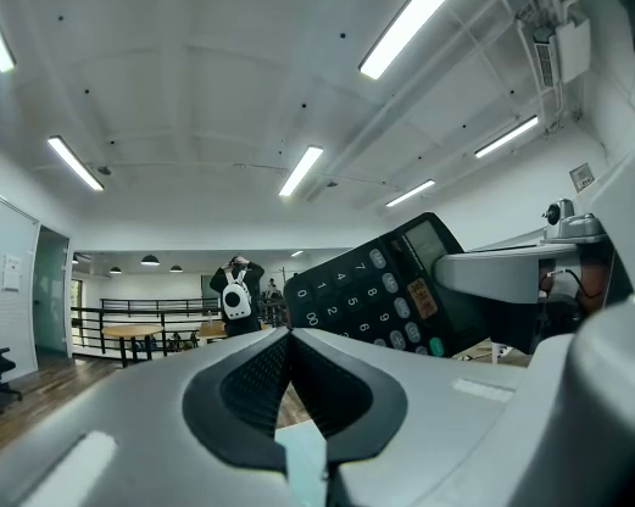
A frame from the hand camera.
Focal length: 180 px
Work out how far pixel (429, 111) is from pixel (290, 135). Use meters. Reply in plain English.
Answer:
Roughly 2.17 m in a straight line.
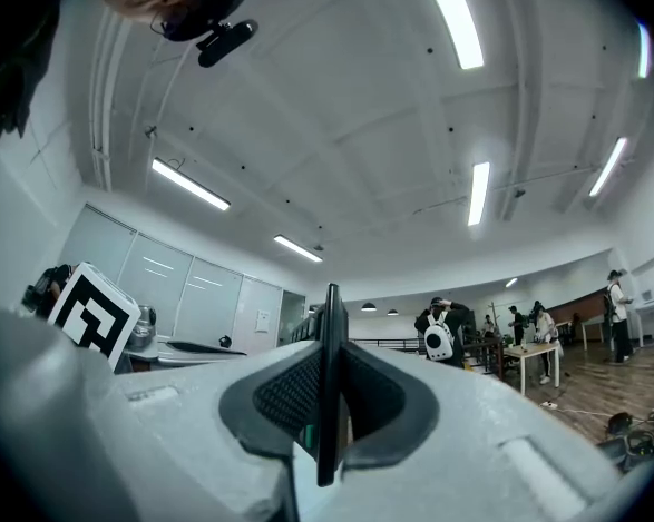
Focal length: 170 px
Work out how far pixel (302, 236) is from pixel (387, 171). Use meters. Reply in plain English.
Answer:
Roughly 2.35 m in a straight line.
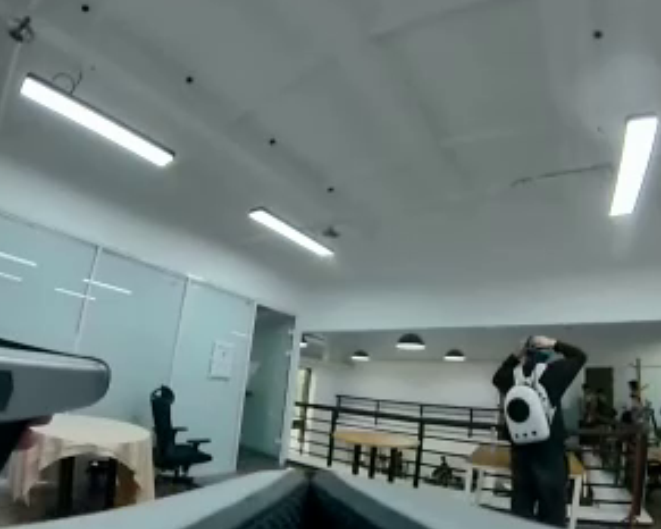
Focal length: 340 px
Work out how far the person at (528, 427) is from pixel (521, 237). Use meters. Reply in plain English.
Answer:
Roughly 2.57 m in a straight line.
